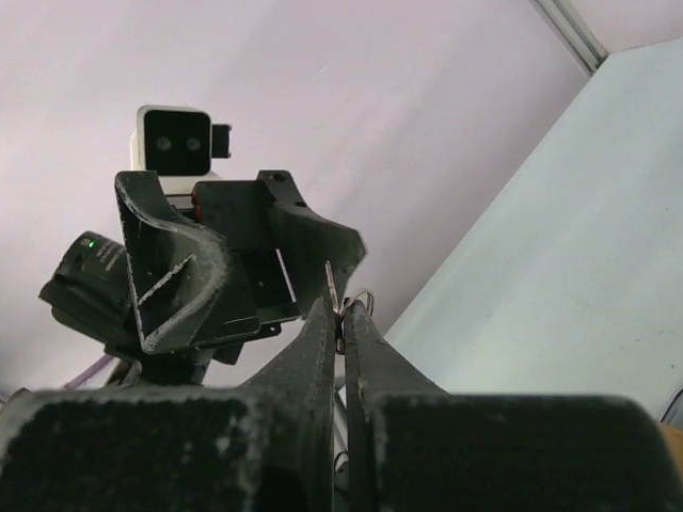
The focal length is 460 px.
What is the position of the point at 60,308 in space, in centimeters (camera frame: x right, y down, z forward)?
(-18.8, 3.5, 30.5)

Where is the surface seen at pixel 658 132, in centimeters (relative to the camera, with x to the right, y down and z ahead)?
(38.0, -14.7, 54.4)

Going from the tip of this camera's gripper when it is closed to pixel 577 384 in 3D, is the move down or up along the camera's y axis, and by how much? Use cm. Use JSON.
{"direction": "down", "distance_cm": 10.3}

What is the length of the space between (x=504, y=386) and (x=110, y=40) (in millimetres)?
655

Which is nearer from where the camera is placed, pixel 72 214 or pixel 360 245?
pixel 360 245

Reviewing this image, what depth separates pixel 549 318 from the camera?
0.503 meters

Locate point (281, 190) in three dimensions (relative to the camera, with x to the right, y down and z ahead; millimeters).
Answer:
(-37, -40, 279)

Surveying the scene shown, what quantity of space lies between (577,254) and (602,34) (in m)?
0.429

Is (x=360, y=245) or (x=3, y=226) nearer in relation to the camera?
(x=360, y=245)

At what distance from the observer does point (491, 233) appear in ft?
2.257

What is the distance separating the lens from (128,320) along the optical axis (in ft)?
1.002

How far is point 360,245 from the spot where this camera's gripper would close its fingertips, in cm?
5.5

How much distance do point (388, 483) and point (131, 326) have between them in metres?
0.317

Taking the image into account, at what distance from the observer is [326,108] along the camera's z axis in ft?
2.299

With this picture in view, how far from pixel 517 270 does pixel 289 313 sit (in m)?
0.416

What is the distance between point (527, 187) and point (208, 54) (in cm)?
50.1

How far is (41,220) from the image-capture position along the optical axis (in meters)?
0.639

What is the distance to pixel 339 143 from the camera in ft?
2.360

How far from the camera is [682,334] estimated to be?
38.0 centimetres

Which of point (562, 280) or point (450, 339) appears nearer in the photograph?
point (562, 280)

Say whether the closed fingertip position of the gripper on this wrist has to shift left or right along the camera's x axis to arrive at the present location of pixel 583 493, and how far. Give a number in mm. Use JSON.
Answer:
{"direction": "right", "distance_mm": 16}

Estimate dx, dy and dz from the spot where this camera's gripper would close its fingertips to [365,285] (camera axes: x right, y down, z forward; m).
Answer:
(0.041, 0.033, 0.638)

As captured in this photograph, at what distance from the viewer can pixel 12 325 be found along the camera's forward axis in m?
0.665

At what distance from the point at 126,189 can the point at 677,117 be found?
60.3cm

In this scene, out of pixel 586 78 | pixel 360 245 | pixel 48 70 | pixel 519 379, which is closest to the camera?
pixel 360 245

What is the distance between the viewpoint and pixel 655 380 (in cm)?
37.3

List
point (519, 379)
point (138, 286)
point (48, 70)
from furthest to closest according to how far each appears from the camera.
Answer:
point (48, 70), point (519, 379), point (138, 286)
